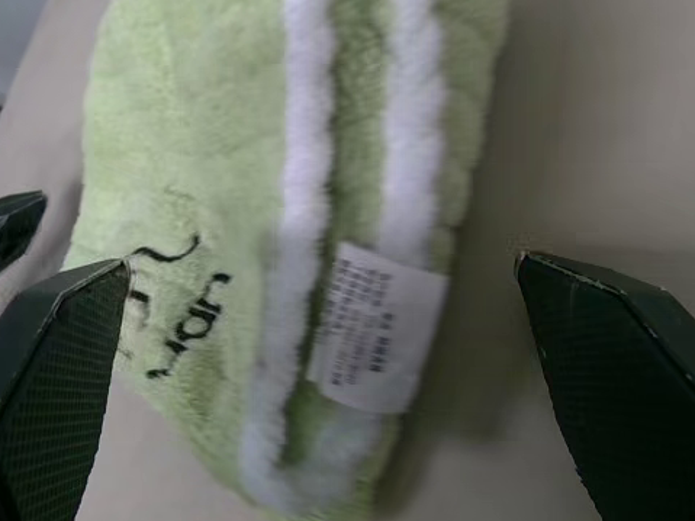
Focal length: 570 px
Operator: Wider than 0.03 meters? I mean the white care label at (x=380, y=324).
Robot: No
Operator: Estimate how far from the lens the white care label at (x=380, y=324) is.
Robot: 9.2 centimeters
